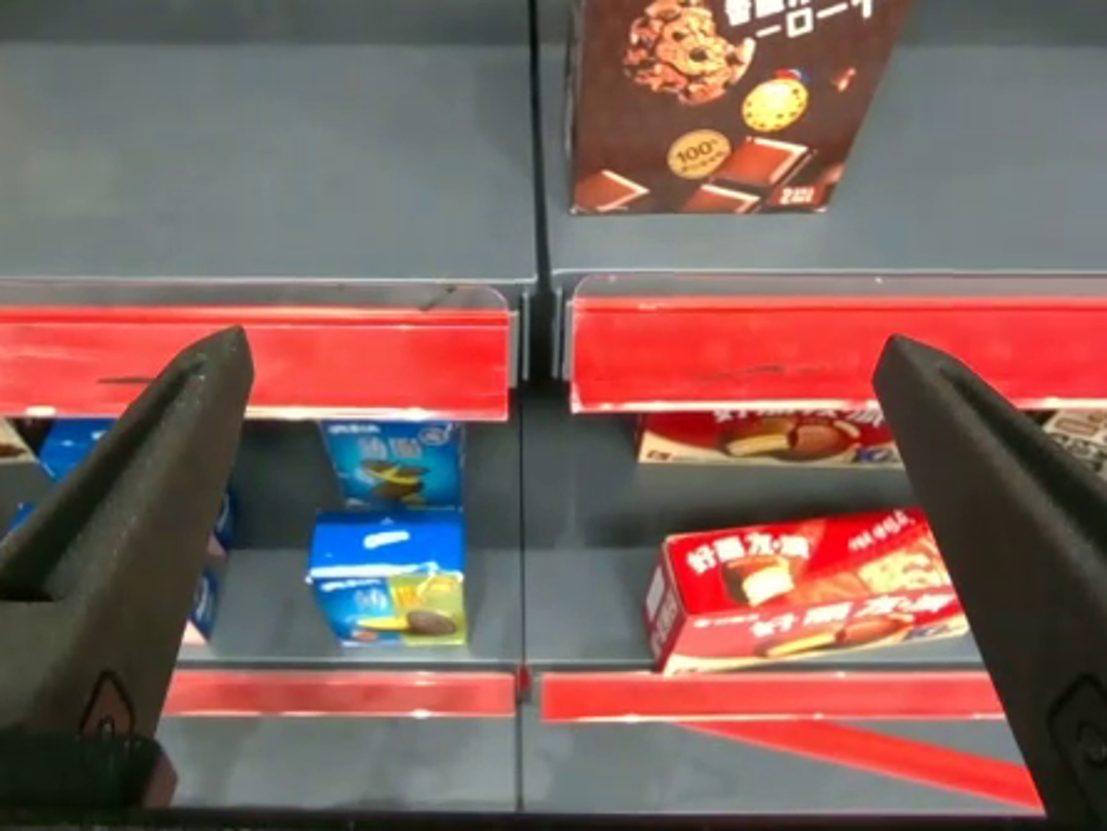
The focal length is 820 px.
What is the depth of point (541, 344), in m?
0.29
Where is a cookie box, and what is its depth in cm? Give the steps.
Pixel: (740, 60)
Endpoints: (570, 74), (879, 74)
Size in the image = 879 - 570 = 309 px
True size ≈ 9.2 cm
Distance from the camera = focal length × true size / size in the image = 820 × 9.2 / 309 = 24.4 cm
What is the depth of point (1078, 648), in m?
0.08
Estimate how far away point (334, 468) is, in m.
0.66
